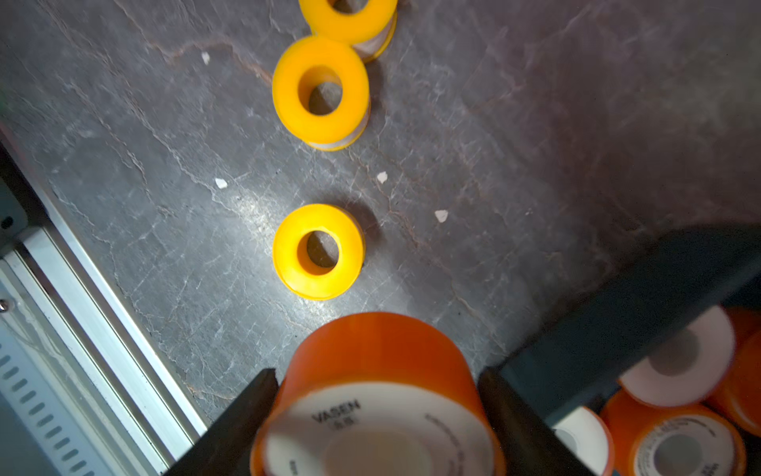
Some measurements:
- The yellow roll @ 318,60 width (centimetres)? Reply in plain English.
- Best guess: 5.8 cm.
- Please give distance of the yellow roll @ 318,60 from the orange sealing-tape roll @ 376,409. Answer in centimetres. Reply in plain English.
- 16.7 cm
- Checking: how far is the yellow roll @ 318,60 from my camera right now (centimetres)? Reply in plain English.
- About 15.8 cm.
